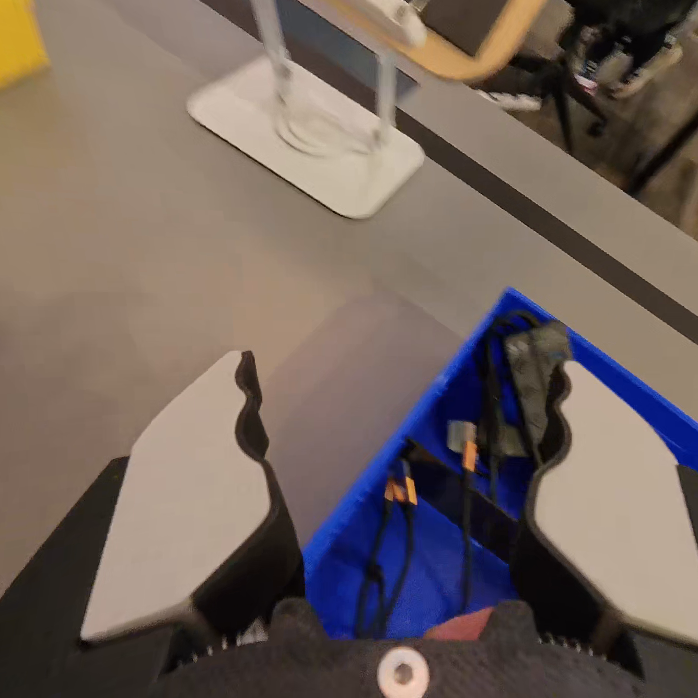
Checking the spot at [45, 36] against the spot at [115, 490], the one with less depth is the spot at [115, 490].
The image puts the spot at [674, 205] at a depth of 71.6 inches.
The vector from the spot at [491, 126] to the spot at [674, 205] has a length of 71.4 inches.
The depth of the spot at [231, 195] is 17.8 inches.
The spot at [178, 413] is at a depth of 4.0 inches.
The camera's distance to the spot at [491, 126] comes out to 23.5 inches.
